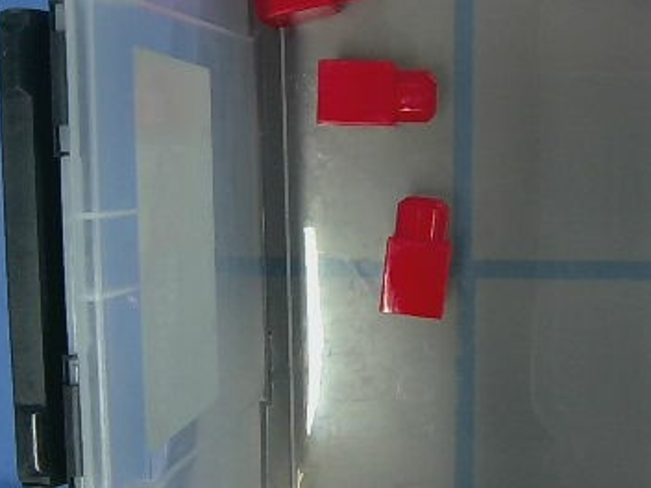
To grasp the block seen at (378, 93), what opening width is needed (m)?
0.032 m
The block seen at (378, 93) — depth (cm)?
41.0 cm
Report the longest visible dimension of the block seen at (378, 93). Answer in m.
0.057 m
